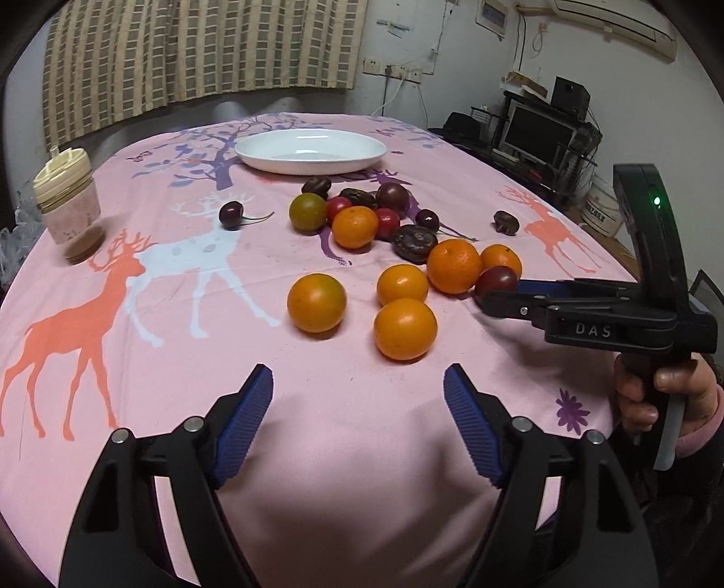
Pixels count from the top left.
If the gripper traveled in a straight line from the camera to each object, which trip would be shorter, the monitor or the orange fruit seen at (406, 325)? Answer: the orange fruit
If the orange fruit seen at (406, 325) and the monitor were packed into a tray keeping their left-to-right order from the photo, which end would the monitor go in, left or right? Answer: right
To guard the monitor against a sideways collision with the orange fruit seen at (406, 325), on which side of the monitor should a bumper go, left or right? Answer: left
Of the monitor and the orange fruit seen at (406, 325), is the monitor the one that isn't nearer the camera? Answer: yes
